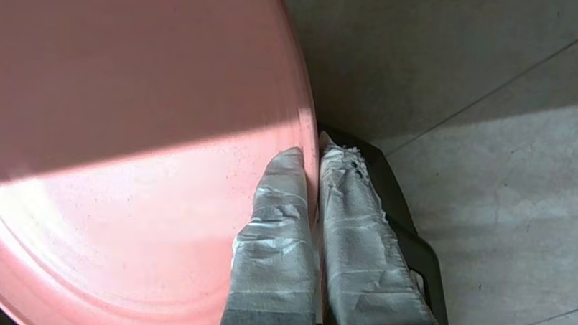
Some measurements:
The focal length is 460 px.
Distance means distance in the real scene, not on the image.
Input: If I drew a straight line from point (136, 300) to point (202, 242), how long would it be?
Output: 47 mm
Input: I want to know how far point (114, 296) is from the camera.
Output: 196 mm
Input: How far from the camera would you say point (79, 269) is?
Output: 200 mm
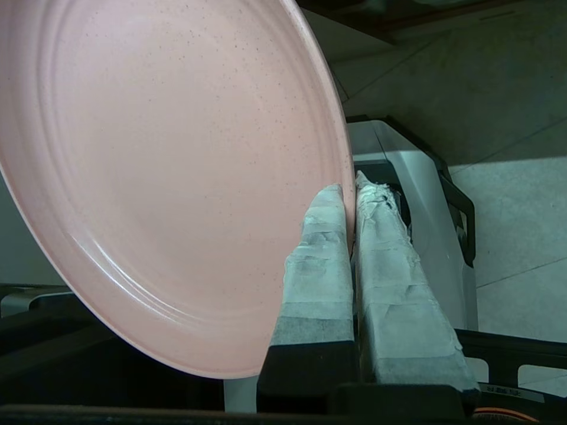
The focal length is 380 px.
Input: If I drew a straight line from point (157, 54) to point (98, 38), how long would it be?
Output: 36 mm
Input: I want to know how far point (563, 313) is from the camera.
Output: 980 mm
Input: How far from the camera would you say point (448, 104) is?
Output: 973 mm
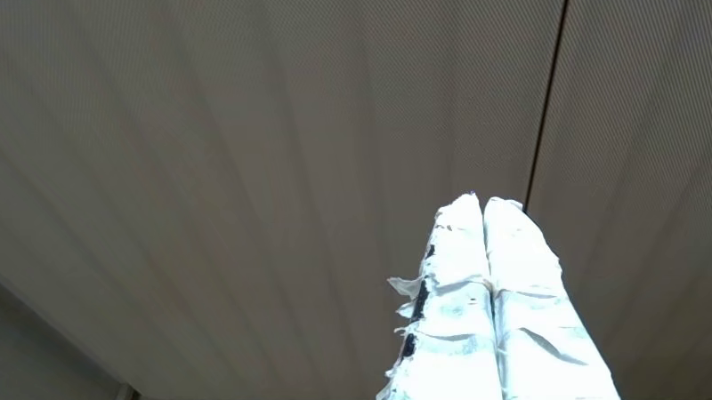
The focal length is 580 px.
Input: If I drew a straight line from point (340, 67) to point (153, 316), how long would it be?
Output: 346 mm
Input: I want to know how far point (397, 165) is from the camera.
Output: 357 mm
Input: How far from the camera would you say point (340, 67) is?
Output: 304 mm
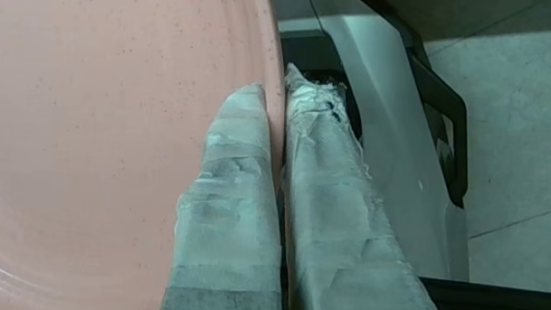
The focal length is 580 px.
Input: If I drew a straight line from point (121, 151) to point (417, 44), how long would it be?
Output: 716 mm
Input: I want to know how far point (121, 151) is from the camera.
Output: 181 mm
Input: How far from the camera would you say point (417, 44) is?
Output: 835 mm
